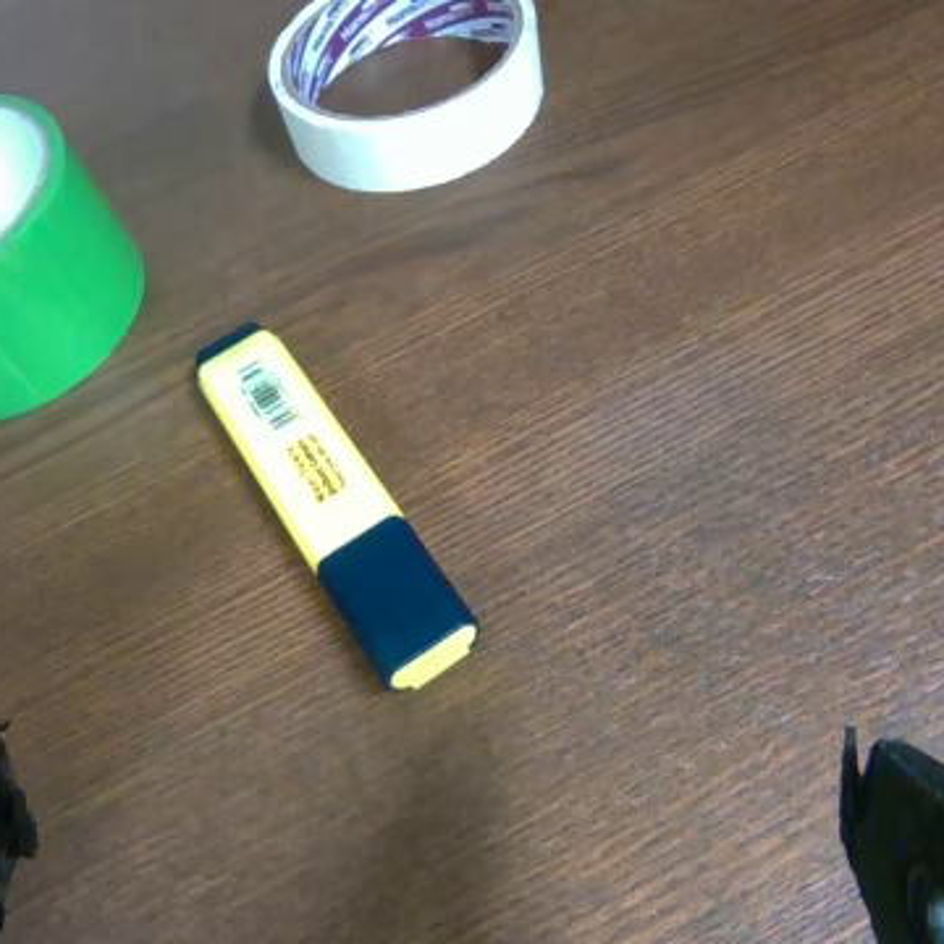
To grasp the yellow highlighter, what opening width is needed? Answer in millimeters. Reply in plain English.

I'd estimate 24 mm.

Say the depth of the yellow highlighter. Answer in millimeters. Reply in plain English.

It's about 187 mm away.

